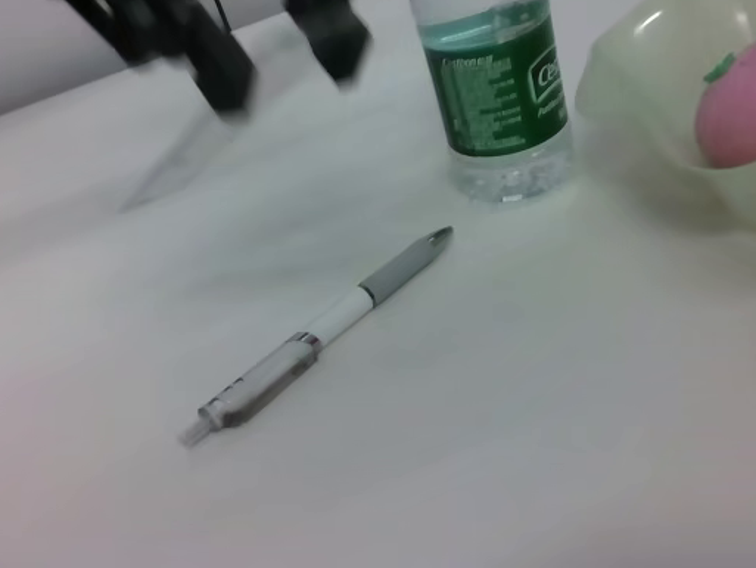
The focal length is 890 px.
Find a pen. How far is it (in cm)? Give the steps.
Pixel: (326, 341)
Edge pixels: (185, 444), (451, 236)
Size in the image = sqrt((451 - 185)^2 + (444 - 236)^2) = 338 px
Actual size: about 14.8 cm
Depth = focal length * actual size / size in the image = 890 * 14.8 / 338 = 39.0 cm
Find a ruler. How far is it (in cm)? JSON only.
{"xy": [168, 161], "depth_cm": 58.1}
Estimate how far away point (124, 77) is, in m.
0.754
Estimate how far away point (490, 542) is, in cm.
27.1
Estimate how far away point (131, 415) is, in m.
0.368
